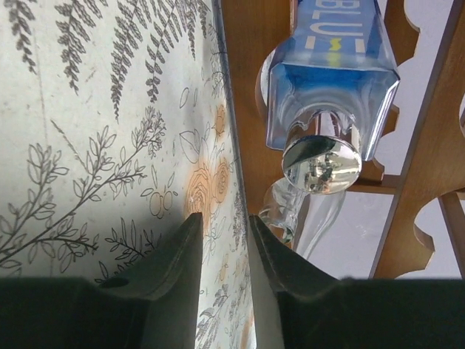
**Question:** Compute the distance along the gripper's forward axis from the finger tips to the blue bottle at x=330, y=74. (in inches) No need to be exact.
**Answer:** Looks like 2 inches.

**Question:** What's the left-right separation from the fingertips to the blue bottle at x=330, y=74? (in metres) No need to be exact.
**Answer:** Something like 0.05 metres right.

